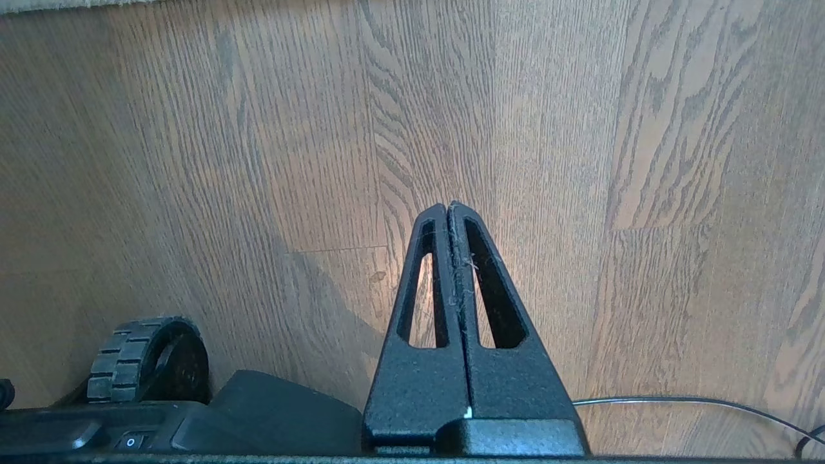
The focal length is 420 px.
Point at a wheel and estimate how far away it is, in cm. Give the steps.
Pixel: (150, 366)
Edge pixels: (95, 359), (207, 359)
Apparent size = 207 - 95 = 112 px
True size ≈ 12.2 cm
Distance = focal length * true size / apparent size = 420 * 12.2 / 112 = 45.8 cm
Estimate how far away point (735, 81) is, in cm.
41.1
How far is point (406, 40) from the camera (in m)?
0.400
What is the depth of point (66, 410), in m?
0.368
